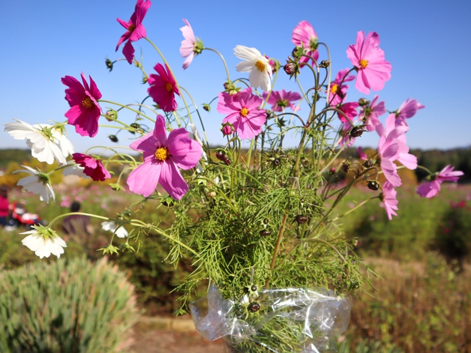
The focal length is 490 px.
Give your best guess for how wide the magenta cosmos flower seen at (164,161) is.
7.3cm
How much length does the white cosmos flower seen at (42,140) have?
7.2cm
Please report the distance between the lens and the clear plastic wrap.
54.7cm
